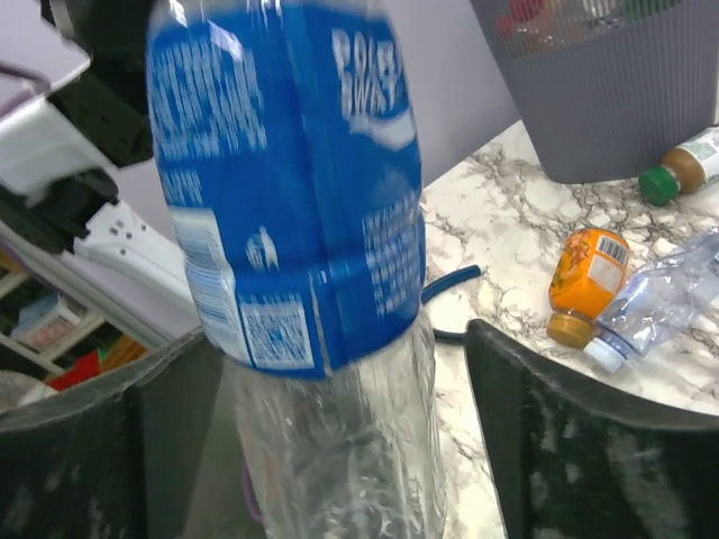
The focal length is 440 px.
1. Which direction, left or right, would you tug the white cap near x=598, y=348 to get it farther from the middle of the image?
Right
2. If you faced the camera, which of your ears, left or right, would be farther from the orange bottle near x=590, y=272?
Right
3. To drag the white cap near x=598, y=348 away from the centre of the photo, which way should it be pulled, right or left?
Right
